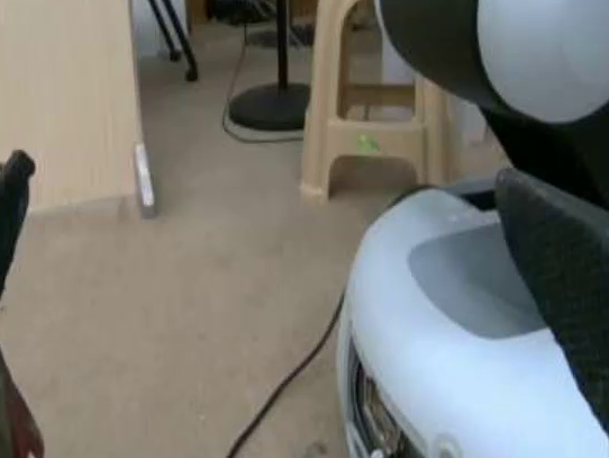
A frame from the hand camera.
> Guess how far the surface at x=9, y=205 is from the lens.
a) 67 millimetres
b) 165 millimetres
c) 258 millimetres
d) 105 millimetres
d
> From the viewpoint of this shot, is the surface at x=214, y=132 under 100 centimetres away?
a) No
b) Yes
a
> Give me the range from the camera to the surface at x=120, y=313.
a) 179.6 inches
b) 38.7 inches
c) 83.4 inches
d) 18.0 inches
b
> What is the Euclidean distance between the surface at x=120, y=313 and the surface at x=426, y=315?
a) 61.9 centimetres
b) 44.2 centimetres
a
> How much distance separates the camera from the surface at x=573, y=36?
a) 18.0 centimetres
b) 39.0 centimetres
b
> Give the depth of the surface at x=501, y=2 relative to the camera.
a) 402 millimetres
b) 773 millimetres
a
